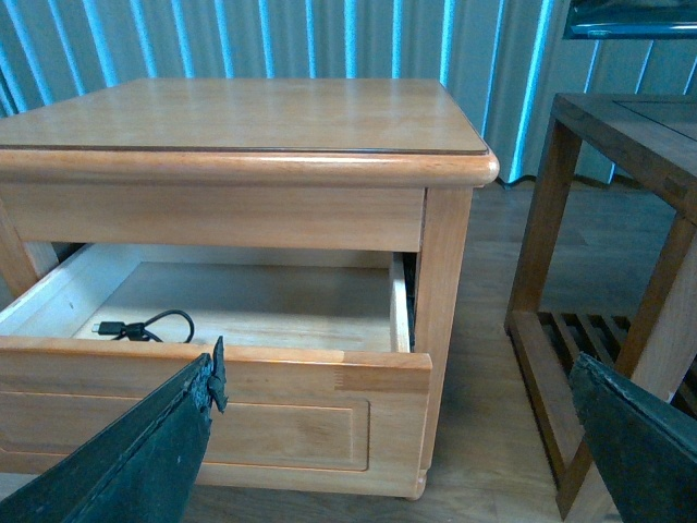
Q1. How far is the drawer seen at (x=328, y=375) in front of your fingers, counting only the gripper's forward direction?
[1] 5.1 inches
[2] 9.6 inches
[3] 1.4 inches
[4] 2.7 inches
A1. 1

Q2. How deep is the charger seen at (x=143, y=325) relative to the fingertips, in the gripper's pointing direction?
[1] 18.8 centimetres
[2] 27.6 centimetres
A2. 2

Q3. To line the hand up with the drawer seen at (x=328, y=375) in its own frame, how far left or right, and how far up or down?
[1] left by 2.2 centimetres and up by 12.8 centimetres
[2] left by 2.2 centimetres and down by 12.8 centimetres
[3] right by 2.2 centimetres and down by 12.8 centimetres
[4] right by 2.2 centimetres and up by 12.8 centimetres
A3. 2

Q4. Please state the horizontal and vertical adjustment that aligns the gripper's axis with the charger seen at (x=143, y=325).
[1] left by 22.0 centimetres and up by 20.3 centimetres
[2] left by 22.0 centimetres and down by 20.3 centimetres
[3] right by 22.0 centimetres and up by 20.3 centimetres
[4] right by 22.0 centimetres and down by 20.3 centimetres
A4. 2

